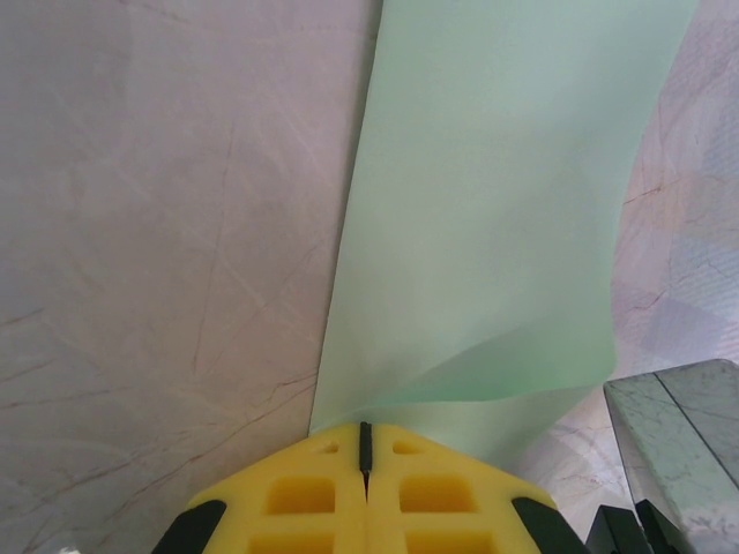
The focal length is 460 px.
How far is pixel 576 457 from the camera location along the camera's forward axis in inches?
7.20

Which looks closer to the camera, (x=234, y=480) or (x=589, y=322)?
(x=234, y=480)

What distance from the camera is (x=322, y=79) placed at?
0.063m

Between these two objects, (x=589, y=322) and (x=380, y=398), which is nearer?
(x=380, y=398)

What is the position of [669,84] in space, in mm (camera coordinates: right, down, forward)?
(84, -53, 123)

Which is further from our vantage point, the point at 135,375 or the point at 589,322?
the point at 589,322

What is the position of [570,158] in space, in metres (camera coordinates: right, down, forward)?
(0.049, -0.028, 0.106)

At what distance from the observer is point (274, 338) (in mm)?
73

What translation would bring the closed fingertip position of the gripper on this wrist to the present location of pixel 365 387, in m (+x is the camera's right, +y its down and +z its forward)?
(0.000, -0.014, -0.003)

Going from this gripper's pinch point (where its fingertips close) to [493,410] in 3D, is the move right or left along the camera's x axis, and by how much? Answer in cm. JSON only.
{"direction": "right", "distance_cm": 3.6}

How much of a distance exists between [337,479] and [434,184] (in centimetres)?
5.3

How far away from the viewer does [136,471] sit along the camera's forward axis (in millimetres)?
66

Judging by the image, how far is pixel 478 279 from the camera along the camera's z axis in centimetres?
10.1

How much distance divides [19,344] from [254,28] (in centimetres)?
4.7

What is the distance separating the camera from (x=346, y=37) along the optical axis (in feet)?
0.206

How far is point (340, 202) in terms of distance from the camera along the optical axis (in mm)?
72

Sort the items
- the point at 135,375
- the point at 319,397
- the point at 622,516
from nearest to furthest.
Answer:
1. the point at 135,375
2. the point at 319,397
3. the point at 622,516

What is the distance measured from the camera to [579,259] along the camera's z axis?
0.126m

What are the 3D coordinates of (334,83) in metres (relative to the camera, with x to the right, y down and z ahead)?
(-0.004, -0.028, 0.064)

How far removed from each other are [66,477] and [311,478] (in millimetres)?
34

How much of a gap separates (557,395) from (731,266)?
150 millimetres

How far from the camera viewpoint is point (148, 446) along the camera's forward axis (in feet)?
0.216

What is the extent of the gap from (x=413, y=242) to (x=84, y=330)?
2.13 inches

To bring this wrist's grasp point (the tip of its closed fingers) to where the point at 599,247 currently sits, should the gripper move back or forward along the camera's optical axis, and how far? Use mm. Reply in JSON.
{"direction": "forward", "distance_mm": 38}

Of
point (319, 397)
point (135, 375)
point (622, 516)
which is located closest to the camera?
point (135, 375)

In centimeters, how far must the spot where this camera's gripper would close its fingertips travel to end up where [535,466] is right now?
9.5

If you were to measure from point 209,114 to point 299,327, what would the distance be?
3.5 cm
